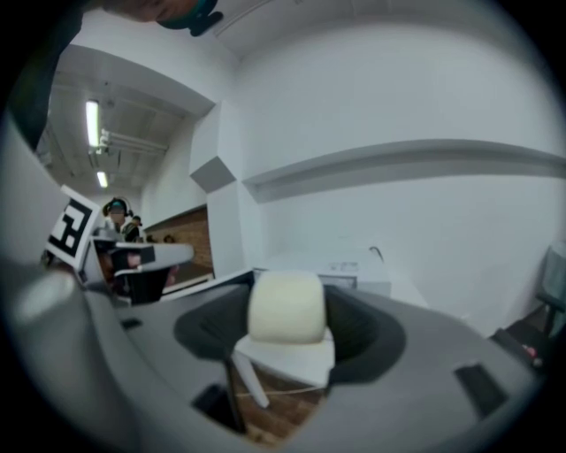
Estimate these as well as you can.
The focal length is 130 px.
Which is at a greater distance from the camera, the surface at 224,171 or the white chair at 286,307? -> The surface at 224,171.
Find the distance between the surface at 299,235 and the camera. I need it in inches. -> About 33.6 inches.
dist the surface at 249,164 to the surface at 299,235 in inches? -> Looks like 22.3 inches.
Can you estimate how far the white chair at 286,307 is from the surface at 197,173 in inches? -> approx 43.2 inches
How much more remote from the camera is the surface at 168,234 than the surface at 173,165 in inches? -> 13.6 inches.
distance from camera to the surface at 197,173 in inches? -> Roughly 33.6 inches from the viewpoint.
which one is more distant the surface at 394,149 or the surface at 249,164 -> The farther one is the surface at 249,164.
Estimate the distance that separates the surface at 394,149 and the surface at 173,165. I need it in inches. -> It's about 104.7 inches.
